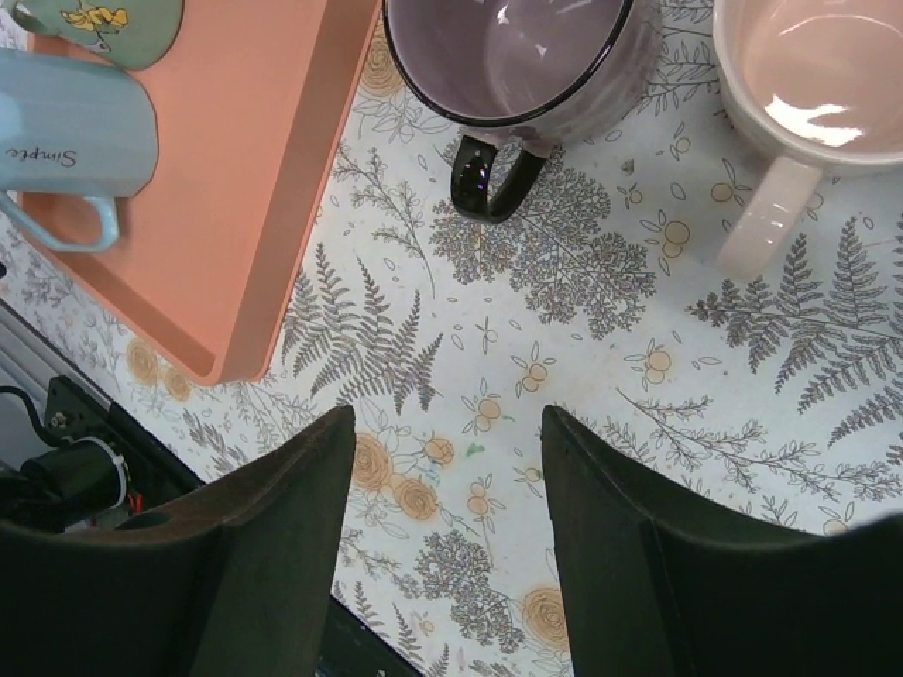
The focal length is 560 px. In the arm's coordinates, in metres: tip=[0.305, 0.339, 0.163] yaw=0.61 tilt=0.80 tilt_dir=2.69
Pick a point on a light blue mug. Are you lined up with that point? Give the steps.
Light blue mug: pixel (76, 119)
Going straight down, the gripper lands at: (582, 332)
Gap right in the picture ≈ -0.291 m
Gap up in the picture ≈ 0.116 m
Picture right, in the arm's axes = (cos(yaw), sin(yaw)) = (cos(0.61), sin(0.61)) = (0.820, 0.573)
Picture up, in the arm's axes = (-sin(yaw), cos(yaw)) = (-0.573, 0.820)
Move = gap right × picture right + gap up × picture up = -0.291 × (0.820, 0.573) + 0.116 × (-0.573, 0.820) = (-0.305, -0.072) m
New position = tip + move = (0.305, 0.339) + (-0.305, -0.072) = (0.000, 0.267) m
Length of the move = √((-0.305)² + (-0.072)²) = 0.313 m
Lined up (within 0.02 m)? 0.313 ≥ 0.02, so no
